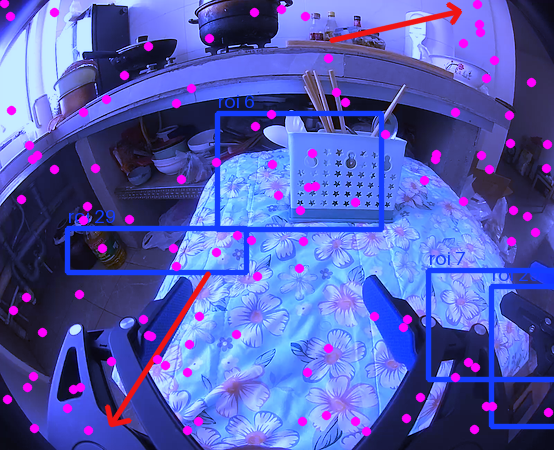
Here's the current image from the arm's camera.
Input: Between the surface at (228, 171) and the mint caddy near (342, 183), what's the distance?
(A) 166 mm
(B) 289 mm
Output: (B)
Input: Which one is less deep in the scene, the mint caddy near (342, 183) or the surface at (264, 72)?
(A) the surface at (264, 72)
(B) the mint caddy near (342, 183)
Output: (B)
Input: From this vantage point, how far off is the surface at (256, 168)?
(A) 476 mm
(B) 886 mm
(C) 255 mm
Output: (A)
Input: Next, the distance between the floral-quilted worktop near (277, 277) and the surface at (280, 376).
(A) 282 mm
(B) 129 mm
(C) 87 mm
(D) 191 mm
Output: (B)
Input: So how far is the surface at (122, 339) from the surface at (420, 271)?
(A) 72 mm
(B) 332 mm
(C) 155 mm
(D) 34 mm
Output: (B)
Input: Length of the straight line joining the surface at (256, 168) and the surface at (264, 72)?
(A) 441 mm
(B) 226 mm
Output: (B)
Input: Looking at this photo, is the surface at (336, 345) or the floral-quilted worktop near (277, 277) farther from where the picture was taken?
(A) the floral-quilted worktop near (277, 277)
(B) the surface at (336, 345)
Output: (A)
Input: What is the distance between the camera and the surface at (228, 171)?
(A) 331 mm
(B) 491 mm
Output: (B)
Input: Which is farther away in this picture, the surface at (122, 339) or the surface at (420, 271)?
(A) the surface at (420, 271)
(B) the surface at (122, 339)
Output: (A)
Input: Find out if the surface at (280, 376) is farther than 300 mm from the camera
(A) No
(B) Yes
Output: (A)
